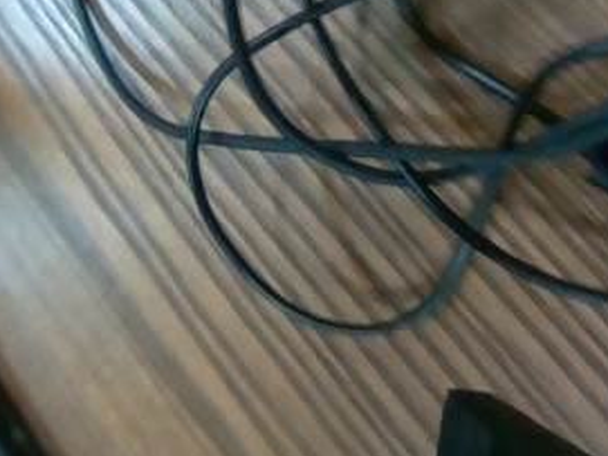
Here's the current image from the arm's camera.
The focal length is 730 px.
<question>Find the depth of the spot at pixel 568,142.</question>
<answer>Roughly 7.2in.</answer>
<question>Give the depth of the spot at pixel 541,19 relative to the camera.</question>
<answer>Roughly 7.2in.</answer>
<question>camera to the spot at pixel 595,180 longer than camera to the spot at pixel 288,241?</question>
<answer>No.</answer>
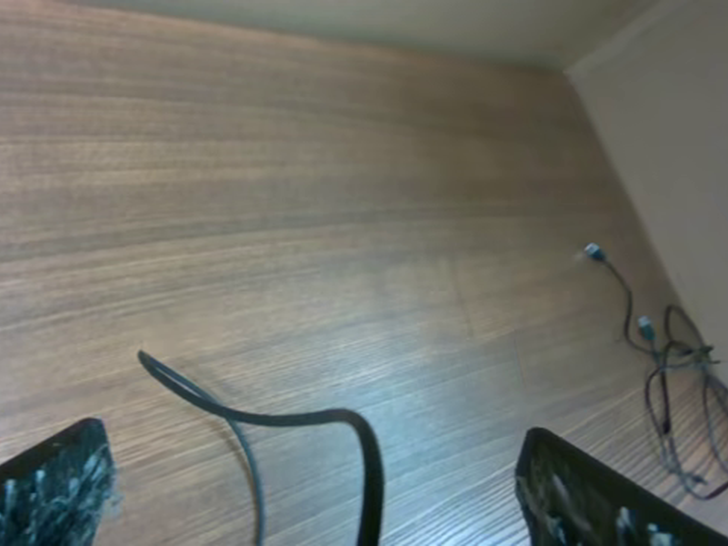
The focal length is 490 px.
<question>Find the depth of the spot at pixel 235,392.</question>
<answer>Roughly 14.5in.</answer>
<question>Give the depth of the spot at pixel 536,138 relative to the camera.</question>
<answer>Roughly 29.8in.</answer>
<question>camera to the spot at pixel 305,314 longer than camera to the spot at pixel 655,135?</question>
<answer>No.</answer>
